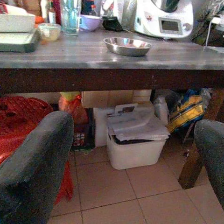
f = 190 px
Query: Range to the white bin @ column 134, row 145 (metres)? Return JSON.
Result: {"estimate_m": 1.023}
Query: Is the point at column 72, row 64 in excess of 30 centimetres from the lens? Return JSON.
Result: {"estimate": true}
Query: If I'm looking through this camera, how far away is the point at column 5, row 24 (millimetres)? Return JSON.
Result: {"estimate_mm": 569}
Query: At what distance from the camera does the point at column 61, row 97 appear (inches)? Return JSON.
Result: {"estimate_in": 44.5}
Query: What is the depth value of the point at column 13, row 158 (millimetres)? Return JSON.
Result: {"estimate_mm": 65}
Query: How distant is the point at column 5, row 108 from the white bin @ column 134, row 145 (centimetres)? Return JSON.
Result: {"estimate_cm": 62.9}
